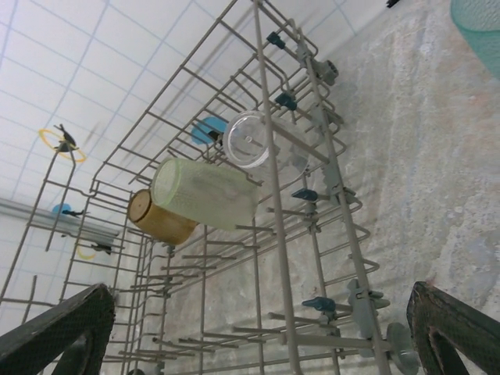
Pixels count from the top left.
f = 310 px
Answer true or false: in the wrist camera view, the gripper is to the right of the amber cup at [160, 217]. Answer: True.
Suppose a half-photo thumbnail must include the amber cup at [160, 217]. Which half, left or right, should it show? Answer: Left.
